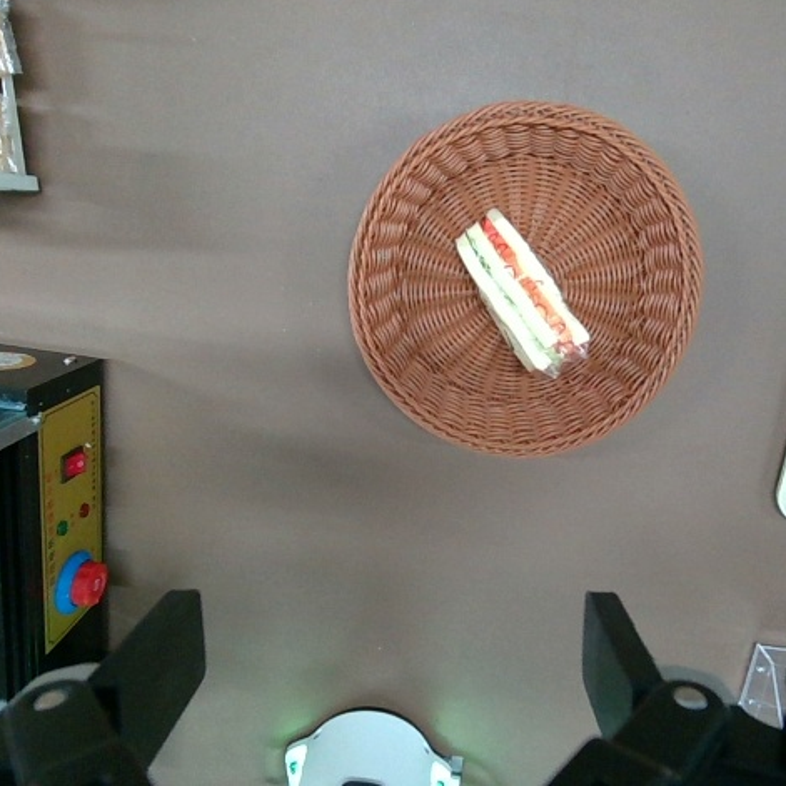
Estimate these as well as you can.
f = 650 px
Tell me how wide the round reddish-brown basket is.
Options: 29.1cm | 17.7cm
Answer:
29.1cm
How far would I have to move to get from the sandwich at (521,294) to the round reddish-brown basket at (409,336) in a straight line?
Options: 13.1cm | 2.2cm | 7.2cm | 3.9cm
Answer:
13.1cm
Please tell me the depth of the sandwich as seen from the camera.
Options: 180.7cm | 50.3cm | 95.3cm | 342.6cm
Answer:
50.3cm
